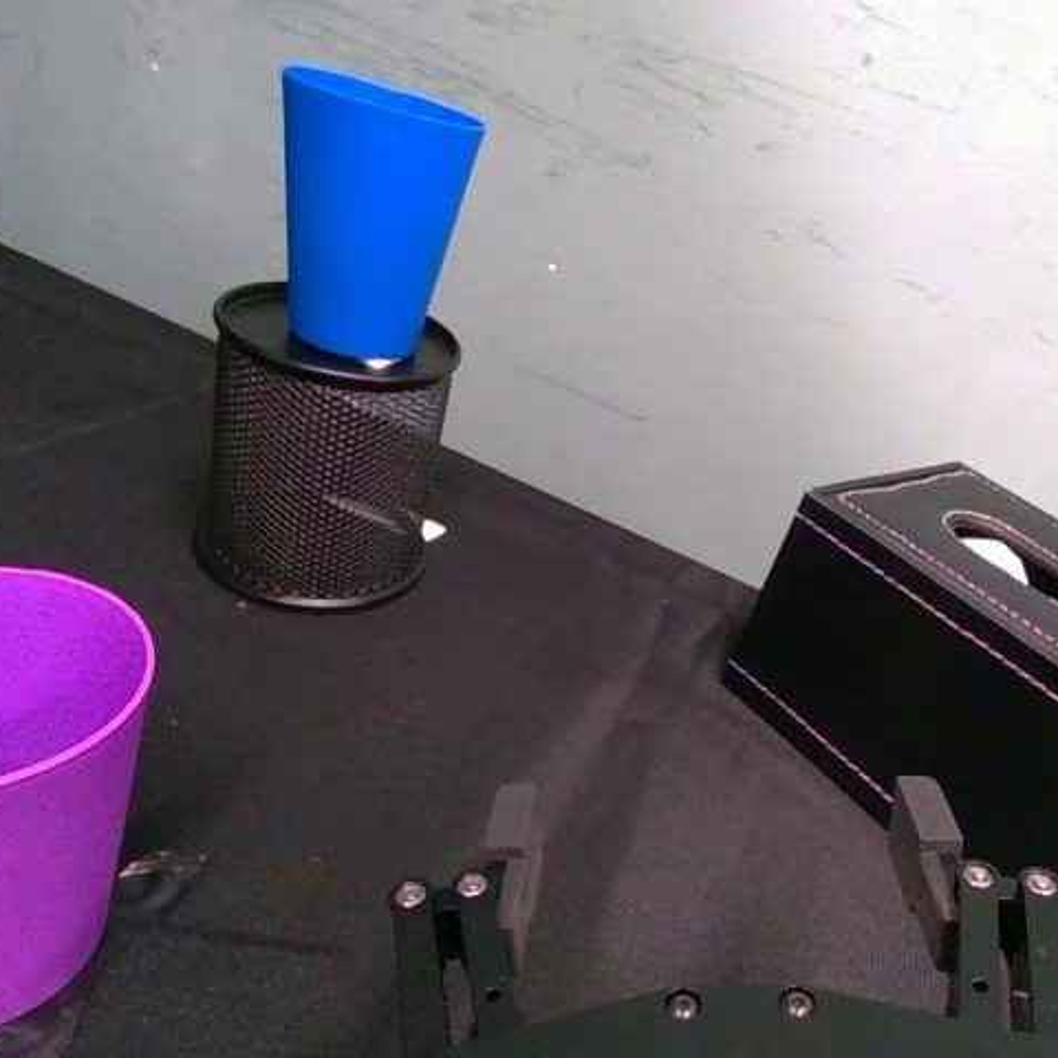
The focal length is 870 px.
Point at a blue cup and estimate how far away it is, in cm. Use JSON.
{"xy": [382, 155], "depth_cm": 25.7}
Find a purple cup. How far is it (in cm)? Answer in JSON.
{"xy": [49, 651], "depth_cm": 18.8}
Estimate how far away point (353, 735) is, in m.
0.28
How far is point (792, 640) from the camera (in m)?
0.34
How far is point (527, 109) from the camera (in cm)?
65.6
